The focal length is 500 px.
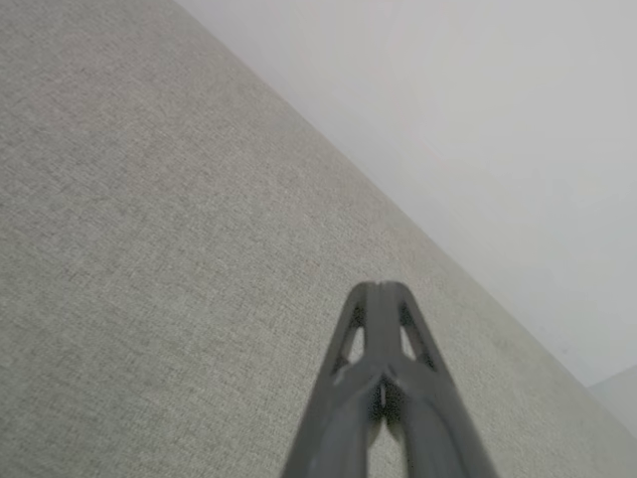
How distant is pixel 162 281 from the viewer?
22.9cm

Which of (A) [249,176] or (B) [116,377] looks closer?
(B) [116,377]

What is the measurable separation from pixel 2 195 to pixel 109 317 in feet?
0.207

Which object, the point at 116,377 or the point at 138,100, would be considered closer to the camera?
the point at 116,377

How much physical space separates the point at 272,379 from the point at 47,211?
0.119 meters

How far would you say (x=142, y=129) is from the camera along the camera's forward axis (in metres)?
0.274

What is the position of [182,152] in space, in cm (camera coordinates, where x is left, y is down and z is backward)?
(7.7, -4.9, -28.5)

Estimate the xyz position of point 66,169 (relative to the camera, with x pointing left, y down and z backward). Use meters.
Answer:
(0.112, -0.031, -0.230)

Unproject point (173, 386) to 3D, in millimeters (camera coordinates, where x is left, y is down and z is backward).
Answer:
(58, 59, -205)

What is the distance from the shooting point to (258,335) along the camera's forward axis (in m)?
0.244

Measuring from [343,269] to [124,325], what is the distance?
0.144 m

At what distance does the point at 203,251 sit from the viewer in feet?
0.832

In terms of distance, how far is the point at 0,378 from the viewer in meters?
0.173

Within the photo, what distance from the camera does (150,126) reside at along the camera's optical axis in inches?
11.00

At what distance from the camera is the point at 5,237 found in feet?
0.645

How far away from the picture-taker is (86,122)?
253mm

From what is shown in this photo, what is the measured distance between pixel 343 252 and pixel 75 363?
176 millimetres

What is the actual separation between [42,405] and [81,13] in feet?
0.750

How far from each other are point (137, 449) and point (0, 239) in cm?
9.3

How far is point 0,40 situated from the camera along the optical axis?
24.8 centimetres
